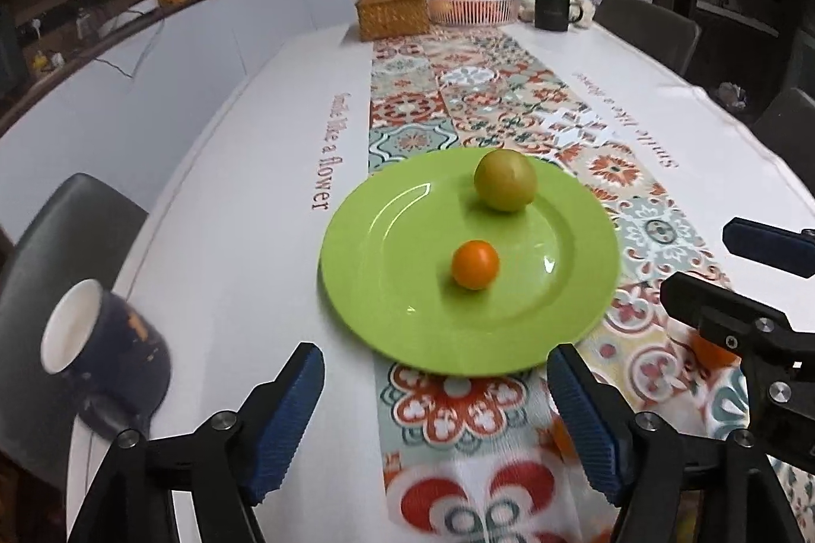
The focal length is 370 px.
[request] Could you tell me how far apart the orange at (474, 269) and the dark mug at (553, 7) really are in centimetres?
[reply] Approx. 75.0 cm
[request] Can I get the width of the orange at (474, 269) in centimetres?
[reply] Approx. 3.0 cm
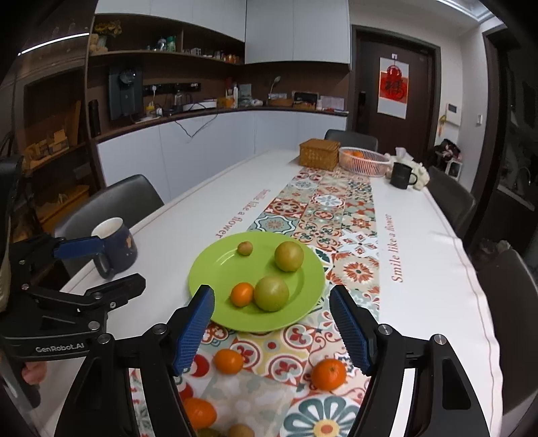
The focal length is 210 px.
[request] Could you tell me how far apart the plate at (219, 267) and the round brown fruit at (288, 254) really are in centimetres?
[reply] Approx. 12.3 cm
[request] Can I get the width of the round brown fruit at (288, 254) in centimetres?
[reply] Approx. 4.7 cm
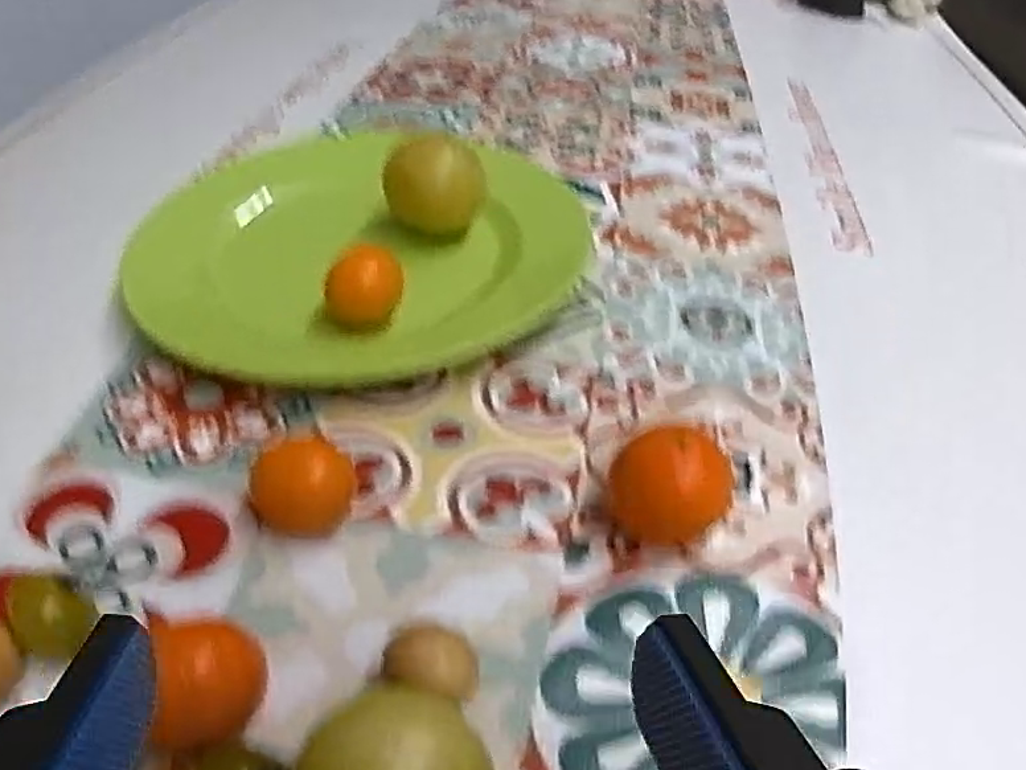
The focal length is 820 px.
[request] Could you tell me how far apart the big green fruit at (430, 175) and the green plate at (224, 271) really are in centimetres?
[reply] Approx. 10.7 cm
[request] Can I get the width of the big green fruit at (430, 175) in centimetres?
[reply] Approx. 4.7 cm
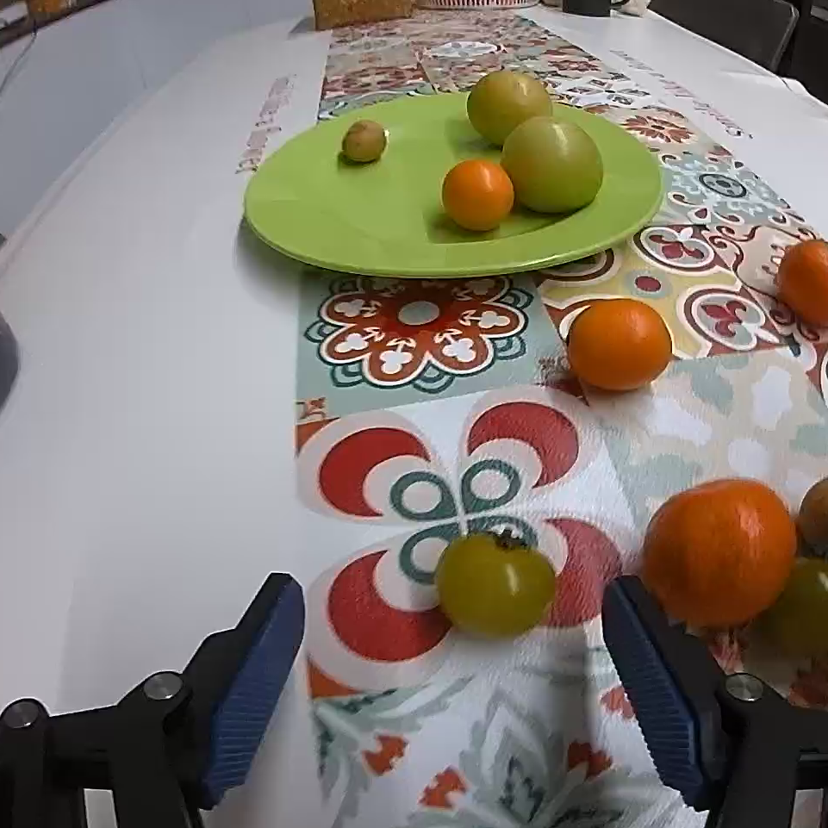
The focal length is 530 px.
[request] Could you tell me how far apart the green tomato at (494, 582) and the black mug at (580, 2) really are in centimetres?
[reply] Approx. 92.2 cm
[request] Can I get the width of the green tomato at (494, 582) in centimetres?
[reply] Approx. 2.8 cm
